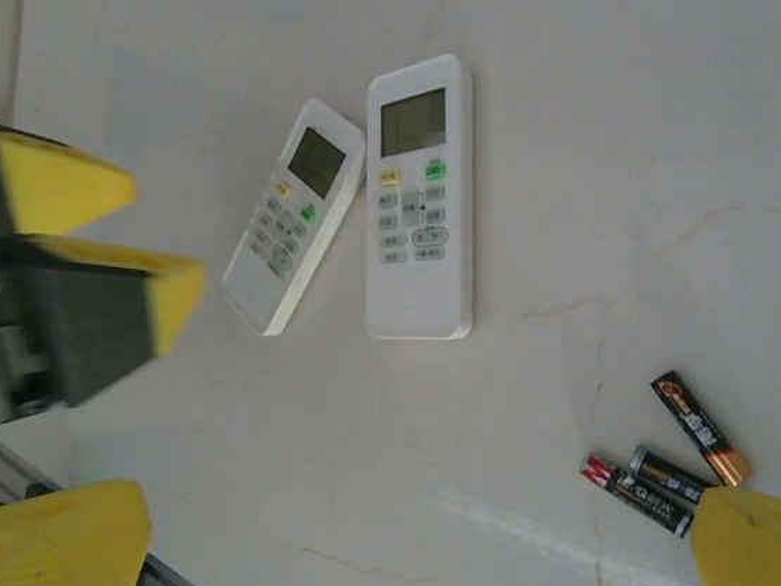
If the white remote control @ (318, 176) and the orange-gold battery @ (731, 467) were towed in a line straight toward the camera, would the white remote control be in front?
No.
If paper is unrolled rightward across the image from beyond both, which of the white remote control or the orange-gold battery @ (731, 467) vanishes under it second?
The orange-gold battery.
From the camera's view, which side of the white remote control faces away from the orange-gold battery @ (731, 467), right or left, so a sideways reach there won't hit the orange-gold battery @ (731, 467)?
Left.
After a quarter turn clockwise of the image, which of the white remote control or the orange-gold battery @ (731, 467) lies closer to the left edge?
The orange-gold battery.
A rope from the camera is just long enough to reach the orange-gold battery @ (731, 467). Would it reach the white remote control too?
No.
